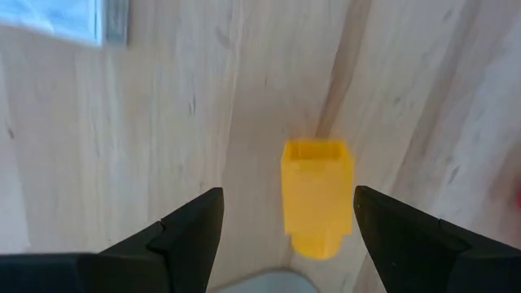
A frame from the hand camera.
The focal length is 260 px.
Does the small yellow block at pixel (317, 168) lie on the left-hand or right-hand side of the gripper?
right

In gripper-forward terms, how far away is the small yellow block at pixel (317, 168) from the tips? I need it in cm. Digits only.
1.3

